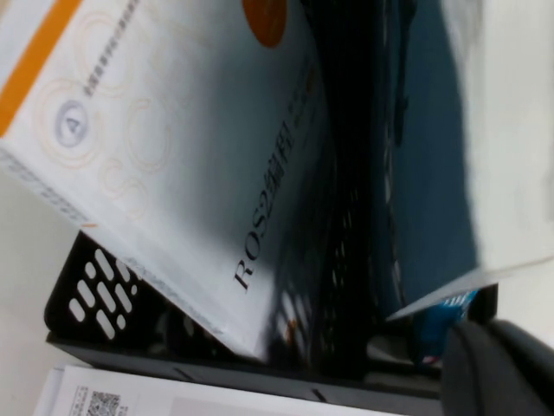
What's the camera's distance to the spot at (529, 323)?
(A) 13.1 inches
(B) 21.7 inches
(A) 13.1 inches

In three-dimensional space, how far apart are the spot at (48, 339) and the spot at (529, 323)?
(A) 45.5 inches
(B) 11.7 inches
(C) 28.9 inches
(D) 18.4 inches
(B) 11.7 inches

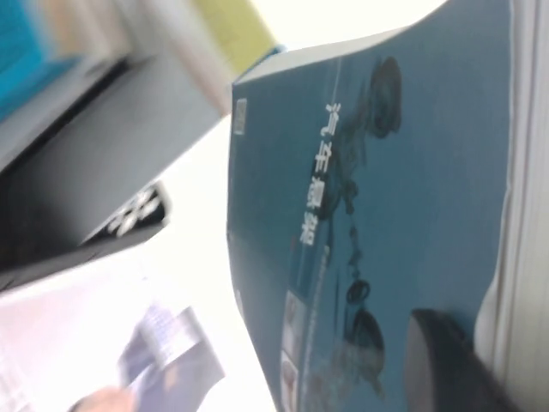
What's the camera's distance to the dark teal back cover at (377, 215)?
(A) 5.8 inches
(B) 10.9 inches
(A) 5.8 inches

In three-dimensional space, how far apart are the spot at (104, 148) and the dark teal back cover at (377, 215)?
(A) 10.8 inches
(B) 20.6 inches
(A) 10.8 inches

